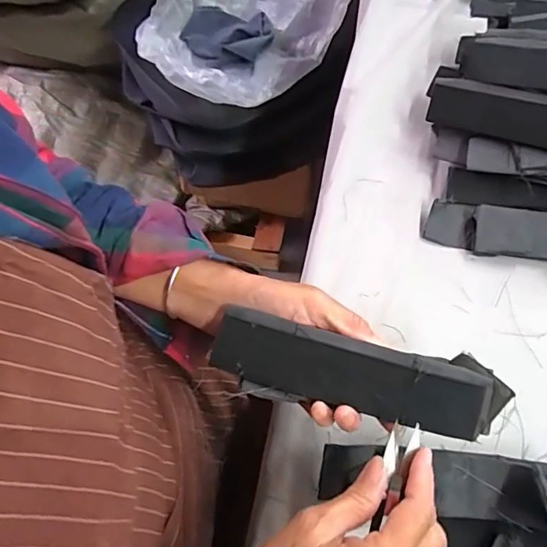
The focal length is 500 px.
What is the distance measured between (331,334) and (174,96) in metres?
0.748

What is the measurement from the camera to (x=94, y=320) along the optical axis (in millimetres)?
245

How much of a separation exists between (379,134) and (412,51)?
145 millimetres

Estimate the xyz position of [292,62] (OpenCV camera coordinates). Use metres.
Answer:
(0.038, -0.397, 0.935)

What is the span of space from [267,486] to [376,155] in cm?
34.7

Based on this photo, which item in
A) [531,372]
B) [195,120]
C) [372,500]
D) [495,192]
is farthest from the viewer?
[195,120]

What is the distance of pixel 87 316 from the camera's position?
0.240m

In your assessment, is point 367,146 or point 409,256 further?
point 367,146

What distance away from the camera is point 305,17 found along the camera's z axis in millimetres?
937

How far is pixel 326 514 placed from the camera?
26.9 centimetres

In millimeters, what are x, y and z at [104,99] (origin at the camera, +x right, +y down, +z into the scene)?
(-478, -494, 1451)

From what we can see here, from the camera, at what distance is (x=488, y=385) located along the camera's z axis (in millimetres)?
320

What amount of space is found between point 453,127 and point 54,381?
44.2cm

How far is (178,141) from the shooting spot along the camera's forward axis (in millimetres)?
946

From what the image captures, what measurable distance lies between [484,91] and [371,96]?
0.444 feet

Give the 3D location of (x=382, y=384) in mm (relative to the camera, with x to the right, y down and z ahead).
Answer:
(72, 73, 319)

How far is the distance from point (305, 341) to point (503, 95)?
324 millimetres

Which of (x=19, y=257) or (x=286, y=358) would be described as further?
(x=286, y=358)

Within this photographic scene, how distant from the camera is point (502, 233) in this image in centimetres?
45.9

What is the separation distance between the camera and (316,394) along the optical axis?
1.069ft

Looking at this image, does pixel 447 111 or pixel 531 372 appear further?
pixel 447 111

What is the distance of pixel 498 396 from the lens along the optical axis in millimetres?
320

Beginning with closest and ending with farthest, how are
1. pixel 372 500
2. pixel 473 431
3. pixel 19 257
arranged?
pixel 19 257 < pixel 372 500 < pixel 473 431
